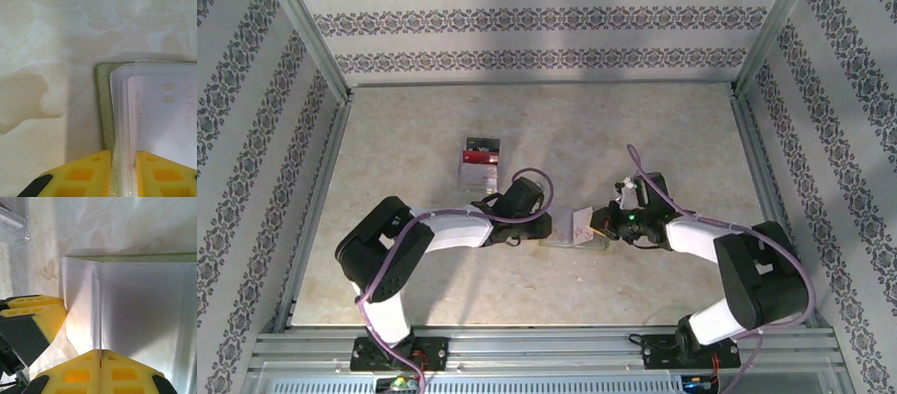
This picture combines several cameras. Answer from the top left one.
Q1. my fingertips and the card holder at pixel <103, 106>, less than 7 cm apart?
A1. yes

